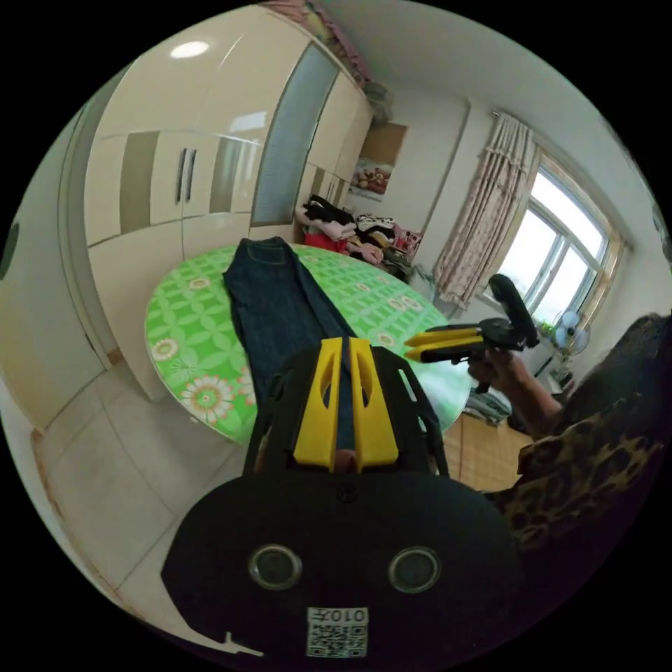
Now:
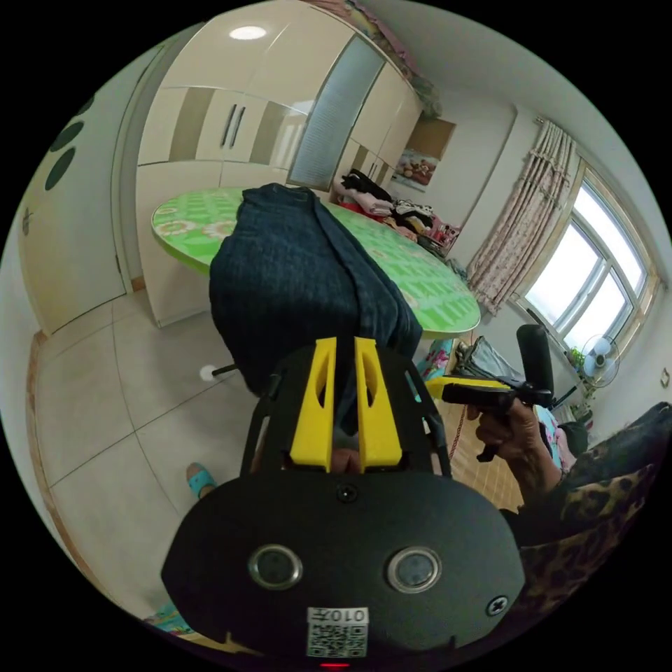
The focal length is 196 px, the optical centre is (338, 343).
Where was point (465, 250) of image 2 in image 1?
[429, 255]
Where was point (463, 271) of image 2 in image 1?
[430, 275]
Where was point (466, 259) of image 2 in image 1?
[431, 262]
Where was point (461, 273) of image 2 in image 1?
[429, 278]
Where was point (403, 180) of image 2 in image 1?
[359, 192]
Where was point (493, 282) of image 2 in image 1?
[459, 281]
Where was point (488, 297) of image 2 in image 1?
[457, 295]
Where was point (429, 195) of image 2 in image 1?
[386, 204]
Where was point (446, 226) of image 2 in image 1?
[407, 232]
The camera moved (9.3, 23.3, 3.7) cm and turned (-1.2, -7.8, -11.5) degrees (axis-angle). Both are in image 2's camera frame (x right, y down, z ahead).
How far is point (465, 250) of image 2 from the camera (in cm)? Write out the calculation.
In image 1: (429, 255)
Lens distortion: too large to triangulate
Depth: about 186.9 cm
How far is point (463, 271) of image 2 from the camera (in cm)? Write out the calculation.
In image 1: (430, 275)
Lens distortion: too large to triangulate
Depth: about 185.0 cm
